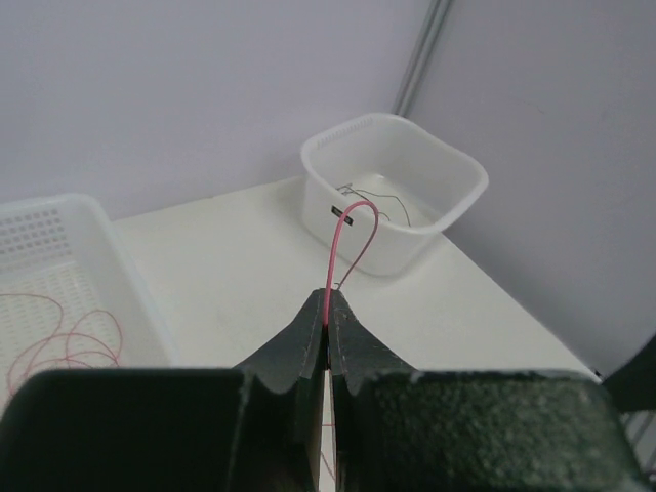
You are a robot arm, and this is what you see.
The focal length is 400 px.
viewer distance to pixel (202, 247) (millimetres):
690
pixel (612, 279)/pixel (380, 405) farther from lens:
pixel (612, 279)
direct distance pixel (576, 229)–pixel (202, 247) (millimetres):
666
